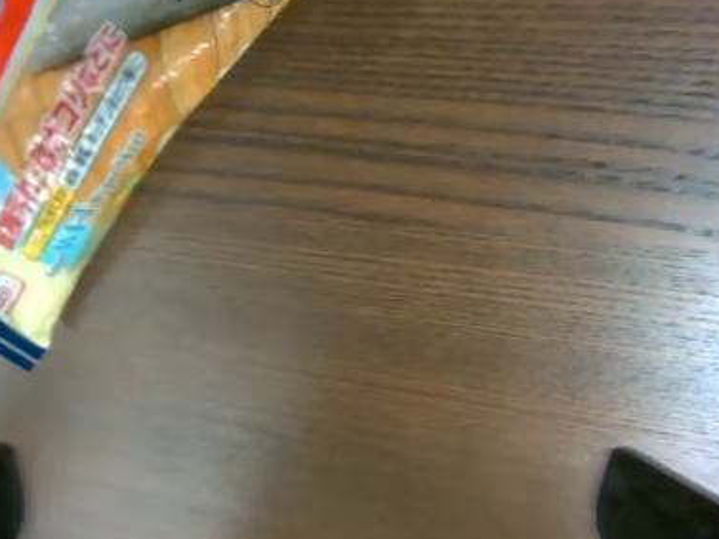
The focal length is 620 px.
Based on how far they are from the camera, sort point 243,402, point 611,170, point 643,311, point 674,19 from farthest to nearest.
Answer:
point 243,402 → point 643,311 → point 611,170 → point 674,19

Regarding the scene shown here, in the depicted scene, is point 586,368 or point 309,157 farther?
point 586,368

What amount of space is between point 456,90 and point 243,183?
0.219 feet

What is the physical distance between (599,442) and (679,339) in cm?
4.9

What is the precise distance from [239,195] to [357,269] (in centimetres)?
4.2

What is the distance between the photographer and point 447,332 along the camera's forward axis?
19.3cm

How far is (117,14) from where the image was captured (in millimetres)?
126

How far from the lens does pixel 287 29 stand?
0.149 m

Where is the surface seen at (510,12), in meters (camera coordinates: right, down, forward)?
(0.032, -0.056, 0.135)

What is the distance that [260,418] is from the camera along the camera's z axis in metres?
0.243

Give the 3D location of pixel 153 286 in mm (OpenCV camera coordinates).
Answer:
(-73, 6, 214)

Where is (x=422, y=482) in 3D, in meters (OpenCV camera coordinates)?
(0.023, 0.082, 0.241)

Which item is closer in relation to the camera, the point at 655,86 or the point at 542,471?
the point at 655,86

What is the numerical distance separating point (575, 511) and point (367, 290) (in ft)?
0.378

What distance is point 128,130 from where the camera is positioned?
0.148 m

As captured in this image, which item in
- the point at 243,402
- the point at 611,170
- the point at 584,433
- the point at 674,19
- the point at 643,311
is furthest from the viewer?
the point at 243,402

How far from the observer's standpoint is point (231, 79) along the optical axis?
0.160 metres

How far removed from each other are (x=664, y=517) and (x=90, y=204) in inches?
5.92

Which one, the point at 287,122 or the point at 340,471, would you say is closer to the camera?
the point at 287,122

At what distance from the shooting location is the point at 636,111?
0.142 metres

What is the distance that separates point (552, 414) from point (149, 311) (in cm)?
14.2

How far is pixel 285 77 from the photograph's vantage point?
0.512ft

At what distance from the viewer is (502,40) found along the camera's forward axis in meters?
0.139
